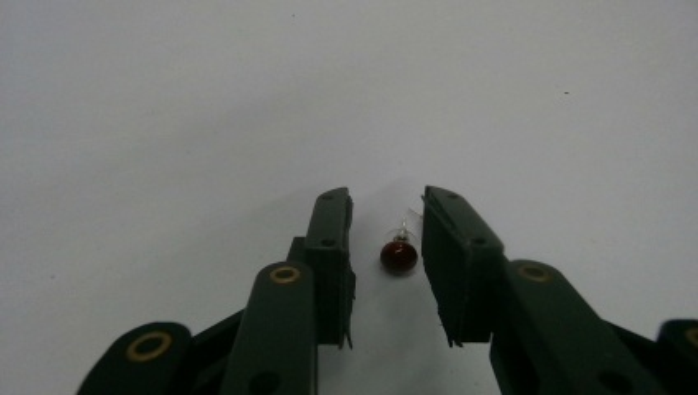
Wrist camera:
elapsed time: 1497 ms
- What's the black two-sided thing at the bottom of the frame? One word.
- Gripper
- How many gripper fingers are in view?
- Two fingers
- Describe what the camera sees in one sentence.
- Two dark gripper fingers are open around a small, round, dark red bead-like object with a thin piece sticking out of it, on a plain white surface.
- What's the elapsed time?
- The elapsed time is 1497 ms.
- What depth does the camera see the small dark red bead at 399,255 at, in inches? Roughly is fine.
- 4 inches
